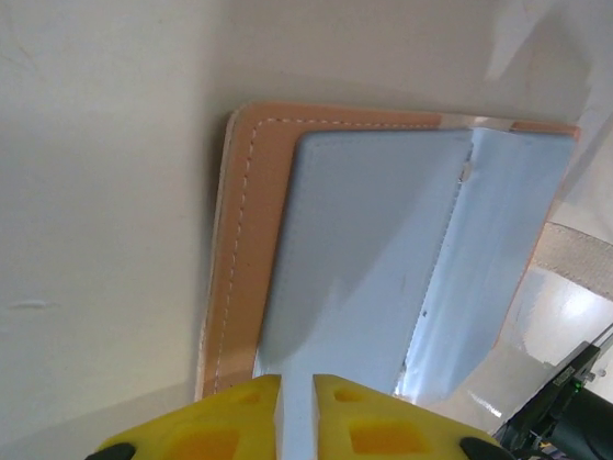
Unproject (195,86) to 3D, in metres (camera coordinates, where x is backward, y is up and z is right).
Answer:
(-0.066, 0.022, -0.017)

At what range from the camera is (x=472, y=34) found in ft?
0.36

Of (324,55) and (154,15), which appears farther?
(324,55)

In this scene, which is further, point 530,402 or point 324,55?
point 530,402

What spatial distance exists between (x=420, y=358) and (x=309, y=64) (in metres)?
0.10

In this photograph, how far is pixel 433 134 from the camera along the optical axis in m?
0.10

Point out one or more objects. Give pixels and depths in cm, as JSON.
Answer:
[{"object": "card holder", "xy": [240, 246], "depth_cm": 7.7}]

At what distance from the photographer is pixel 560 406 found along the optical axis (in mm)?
391

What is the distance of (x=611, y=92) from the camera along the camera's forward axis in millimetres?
193

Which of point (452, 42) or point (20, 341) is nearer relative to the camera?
point (20, 341)

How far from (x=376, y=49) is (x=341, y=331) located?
6.2 centimetres

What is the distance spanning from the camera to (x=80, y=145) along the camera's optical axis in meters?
0.06

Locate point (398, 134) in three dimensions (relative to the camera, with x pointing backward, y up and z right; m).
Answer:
(-0.086, 0.019, 0.018)

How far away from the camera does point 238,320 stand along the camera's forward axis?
8.4cm

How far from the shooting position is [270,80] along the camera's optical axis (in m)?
0.07

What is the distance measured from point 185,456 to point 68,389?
0.078 ft

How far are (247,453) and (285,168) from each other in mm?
46

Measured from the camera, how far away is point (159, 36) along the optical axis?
2.37 inches
